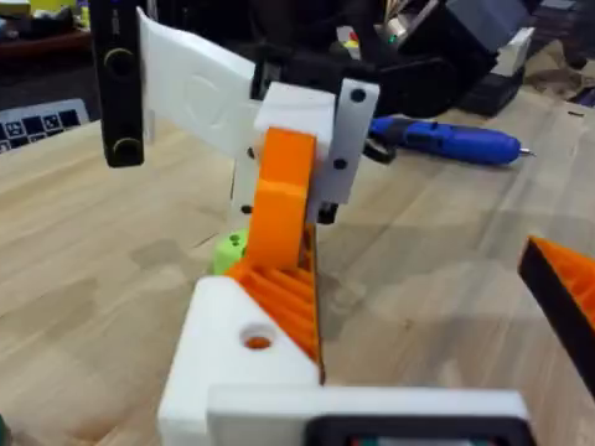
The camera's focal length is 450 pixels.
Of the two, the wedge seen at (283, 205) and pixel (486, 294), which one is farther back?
Pixel (486, 294)

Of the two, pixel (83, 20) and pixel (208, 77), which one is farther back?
Pixel (83, 20)

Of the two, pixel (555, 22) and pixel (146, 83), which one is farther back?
Pixel (555, 22)

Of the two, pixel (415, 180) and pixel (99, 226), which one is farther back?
Pixel (415, 180)

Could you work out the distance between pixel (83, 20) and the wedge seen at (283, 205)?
Approx. 1629 mm

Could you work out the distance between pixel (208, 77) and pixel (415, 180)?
Approx. 371 mm

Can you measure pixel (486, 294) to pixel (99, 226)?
Approx. 385 mm

